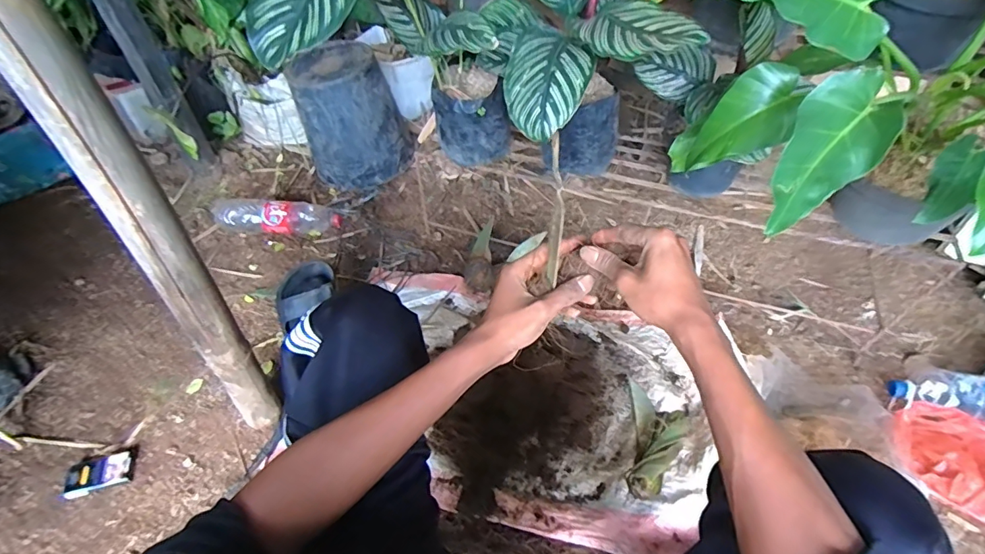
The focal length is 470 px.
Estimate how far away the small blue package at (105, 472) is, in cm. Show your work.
Edge pixels: (63, 484), (136, 461)
Real size ≈ 13.3 cm
Apparent size = √((136 - 63)² + (484 - 461)²) = 77 px
Distance = focal length × real size / apparent size = 470 × 13.3 / 77 = 81.2 cm
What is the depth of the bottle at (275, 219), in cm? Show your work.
Edge pixels: (211, 213), (340, 220)
Real size ≈ 35.8 cm
Apparent size = √((340 - 211)² + (220 - 213)²) = 129 px
Distance = focal length × real size / apparent size = 470 × 35.8 / 129 = 130.4 cm
